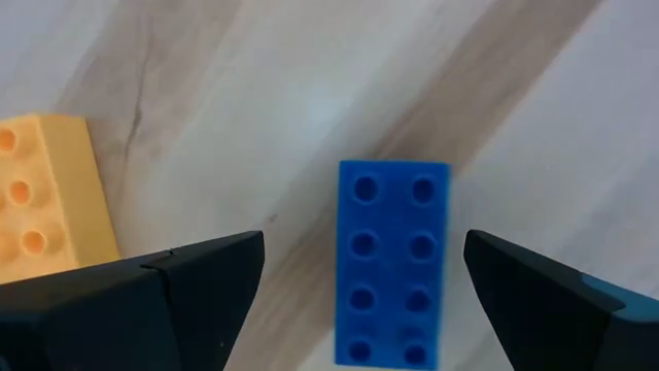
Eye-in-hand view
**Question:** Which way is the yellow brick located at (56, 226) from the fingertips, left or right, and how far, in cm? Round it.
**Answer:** left: 11 centimeters

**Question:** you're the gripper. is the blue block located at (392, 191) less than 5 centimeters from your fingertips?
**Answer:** yes

